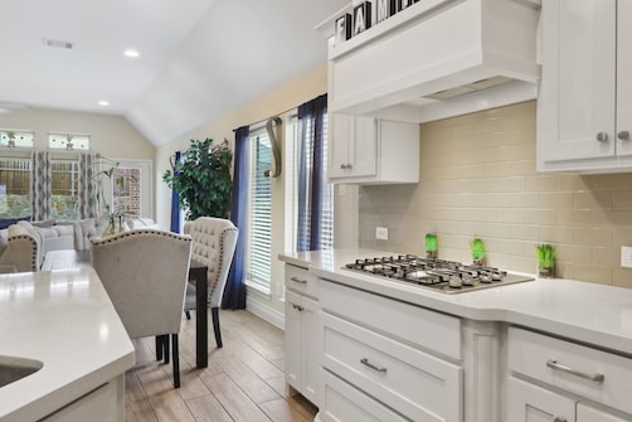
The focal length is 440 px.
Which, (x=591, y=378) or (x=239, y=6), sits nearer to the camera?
(x=591, y=378)

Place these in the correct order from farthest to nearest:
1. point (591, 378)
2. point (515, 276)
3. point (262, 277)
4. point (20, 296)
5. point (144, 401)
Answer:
point (262, 277) > point (144, 401) > point (515, 276) > point (20, 296) > point (591, 378)

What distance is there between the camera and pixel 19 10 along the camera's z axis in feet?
15.1

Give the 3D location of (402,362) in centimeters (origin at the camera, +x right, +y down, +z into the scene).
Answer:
(37, 64, 187)

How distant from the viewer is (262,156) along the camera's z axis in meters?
5.48

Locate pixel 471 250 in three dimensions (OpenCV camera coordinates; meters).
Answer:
(0.86, 0.22, 2.40)

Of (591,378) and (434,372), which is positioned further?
(434,372)

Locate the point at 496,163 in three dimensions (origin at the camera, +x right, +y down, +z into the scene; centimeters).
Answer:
(95, -25, 227)

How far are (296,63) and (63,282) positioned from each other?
300cm

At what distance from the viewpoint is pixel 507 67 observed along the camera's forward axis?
170cm

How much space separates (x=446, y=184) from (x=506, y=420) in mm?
1415

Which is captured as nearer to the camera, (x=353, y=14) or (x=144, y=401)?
(x=353, y=14)

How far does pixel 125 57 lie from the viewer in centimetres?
601

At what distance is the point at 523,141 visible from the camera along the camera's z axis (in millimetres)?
2129

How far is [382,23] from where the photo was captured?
214 cm

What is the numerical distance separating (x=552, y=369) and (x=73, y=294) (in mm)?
1592

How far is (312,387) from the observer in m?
2.69

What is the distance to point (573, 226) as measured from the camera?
1.92 metres

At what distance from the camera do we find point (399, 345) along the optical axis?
1877 millimetres

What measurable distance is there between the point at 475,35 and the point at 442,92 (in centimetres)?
66

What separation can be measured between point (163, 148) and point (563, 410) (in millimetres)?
9697

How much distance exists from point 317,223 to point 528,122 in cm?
212

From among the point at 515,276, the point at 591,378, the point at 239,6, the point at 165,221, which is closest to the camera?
the point at 591,378
